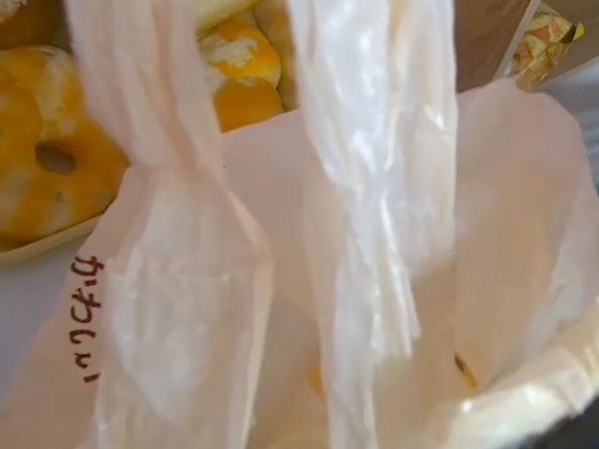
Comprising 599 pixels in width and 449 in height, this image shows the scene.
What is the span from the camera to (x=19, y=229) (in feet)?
1.08

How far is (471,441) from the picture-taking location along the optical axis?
0.231 ft

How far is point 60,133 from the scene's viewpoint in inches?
14.21

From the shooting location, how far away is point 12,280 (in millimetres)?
335

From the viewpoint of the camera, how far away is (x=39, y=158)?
0.36m

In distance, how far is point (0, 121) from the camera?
33.2 centimetres

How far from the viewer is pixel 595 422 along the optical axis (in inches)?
2.56

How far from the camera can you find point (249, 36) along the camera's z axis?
0.40 m

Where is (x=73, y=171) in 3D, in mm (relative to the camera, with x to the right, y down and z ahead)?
(-115, -27, 359)

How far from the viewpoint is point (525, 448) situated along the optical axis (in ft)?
0.23
